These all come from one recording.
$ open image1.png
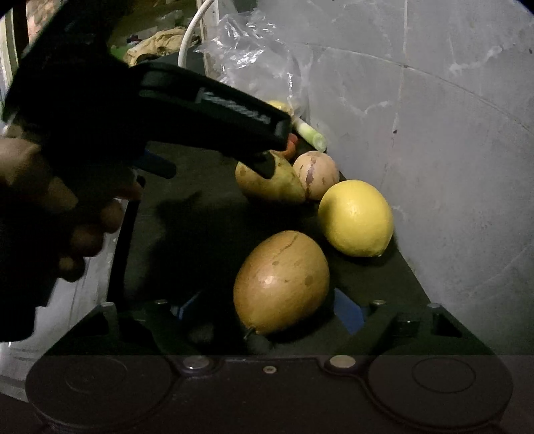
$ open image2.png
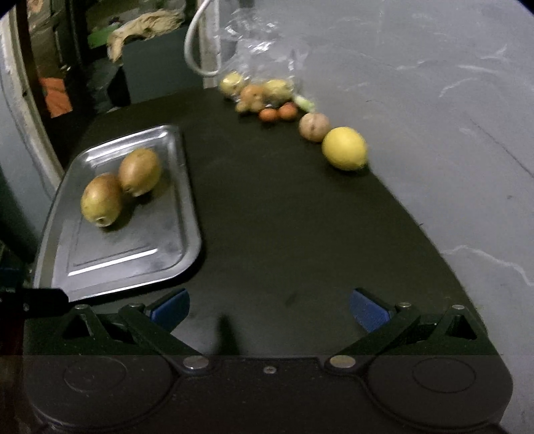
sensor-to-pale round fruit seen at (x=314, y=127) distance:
14 inches
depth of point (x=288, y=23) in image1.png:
12 inches
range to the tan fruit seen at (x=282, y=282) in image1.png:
5 inches
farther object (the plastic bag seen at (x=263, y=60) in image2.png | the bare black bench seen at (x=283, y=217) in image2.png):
the plastic bag
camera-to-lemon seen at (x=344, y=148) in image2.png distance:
12 inches
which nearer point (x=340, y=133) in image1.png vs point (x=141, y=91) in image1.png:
point (x=141, y=91) in image1.png
